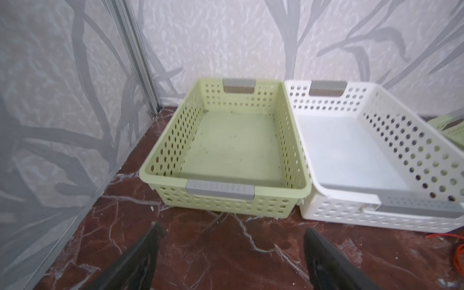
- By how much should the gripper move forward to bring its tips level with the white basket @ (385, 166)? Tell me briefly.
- 18.8 centimetres or so.
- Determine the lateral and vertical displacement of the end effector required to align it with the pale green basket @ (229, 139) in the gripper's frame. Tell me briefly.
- Move 0.1 centimetres to the right and 6.7 centimetres down.
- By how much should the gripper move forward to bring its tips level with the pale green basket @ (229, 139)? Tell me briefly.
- 26.9 centimetres or so.
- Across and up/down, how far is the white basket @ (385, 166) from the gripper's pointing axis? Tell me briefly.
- Go 29.1 centimetres to the right and 8.2 centimetres down.
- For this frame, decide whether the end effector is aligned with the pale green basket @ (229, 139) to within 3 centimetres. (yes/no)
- no
